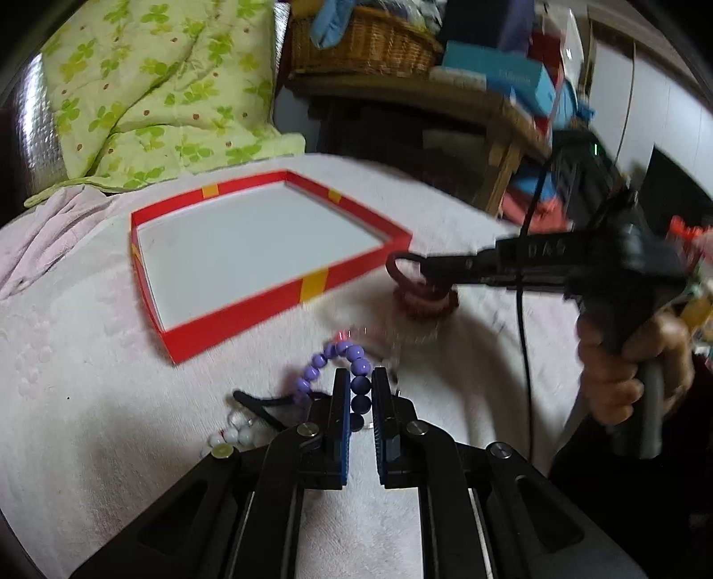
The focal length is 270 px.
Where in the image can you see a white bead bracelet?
(232, 436)

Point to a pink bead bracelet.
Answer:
[415,333]

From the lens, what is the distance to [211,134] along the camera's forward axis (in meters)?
0.574

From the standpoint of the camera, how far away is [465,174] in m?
0.723

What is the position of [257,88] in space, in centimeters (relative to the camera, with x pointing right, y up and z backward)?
(-32.1, 70.6, -63.6)

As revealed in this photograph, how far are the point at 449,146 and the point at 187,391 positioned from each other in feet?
2.999

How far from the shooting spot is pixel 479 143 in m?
0.655

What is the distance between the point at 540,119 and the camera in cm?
57.4

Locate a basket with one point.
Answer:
(369, 45)

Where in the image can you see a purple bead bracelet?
(320, 361)

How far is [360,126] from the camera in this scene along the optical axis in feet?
3.138

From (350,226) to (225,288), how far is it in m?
0.181

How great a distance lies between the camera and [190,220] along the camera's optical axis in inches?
11.77

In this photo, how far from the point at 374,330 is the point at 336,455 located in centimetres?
14.7

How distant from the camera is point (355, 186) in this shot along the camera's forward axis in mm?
475

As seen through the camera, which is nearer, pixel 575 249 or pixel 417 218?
pixel 575 249

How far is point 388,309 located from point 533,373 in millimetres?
152

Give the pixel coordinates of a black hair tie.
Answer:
(253, 401)

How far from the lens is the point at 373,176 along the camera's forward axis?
21.58 inches

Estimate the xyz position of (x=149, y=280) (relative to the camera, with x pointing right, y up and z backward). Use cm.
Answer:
(-20.3, 2.5, -21.3)

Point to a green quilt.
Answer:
[146,99]

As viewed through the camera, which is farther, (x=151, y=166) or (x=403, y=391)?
(x=151, y=166)

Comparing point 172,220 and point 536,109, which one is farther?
point 536,109
